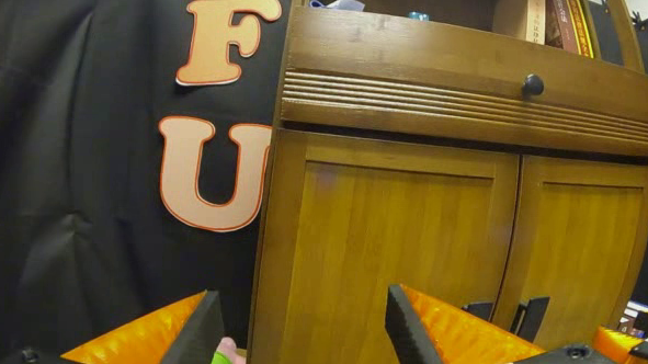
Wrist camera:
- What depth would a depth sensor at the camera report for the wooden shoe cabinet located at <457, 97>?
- 0.342 m.
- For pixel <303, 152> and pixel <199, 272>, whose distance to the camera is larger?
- Pixel <199, 272>.
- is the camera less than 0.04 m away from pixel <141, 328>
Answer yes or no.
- No.
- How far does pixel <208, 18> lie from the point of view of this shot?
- 0.861 m.
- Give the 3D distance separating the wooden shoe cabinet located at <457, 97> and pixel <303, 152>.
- 0.176 m.
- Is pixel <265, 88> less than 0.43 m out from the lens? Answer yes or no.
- No.
